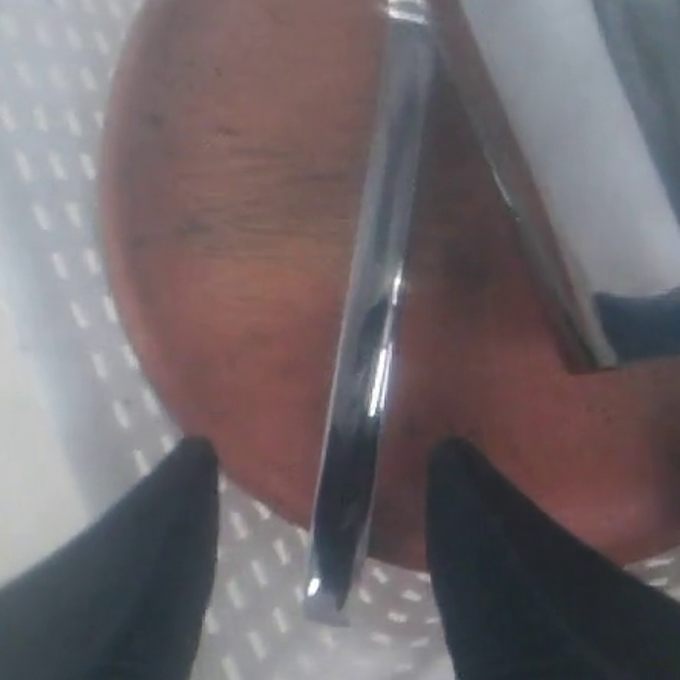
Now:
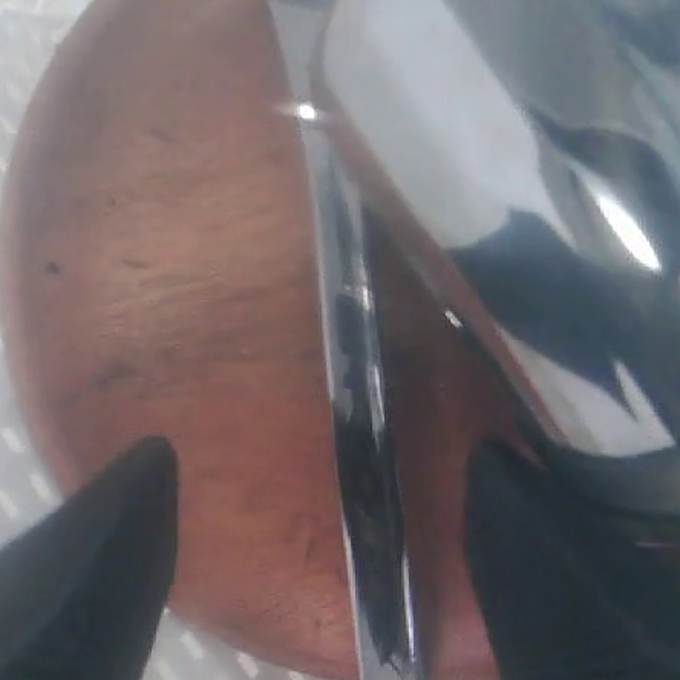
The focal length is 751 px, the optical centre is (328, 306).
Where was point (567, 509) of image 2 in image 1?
on the gripper
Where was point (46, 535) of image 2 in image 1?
on the gripper
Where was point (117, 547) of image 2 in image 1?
on the gripper
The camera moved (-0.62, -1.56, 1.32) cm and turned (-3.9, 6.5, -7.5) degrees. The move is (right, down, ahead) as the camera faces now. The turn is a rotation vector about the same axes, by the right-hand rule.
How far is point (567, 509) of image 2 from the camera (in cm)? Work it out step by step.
Match in image 1: it moves with the camera, so can't triangulate
Estimated depth ≈ 9.2 cm
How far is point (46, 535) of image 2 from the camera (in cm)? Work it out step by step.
Match in image 1: it moves with the camera, so can't triangulate
Estimated depth ≈ 8.3 cm
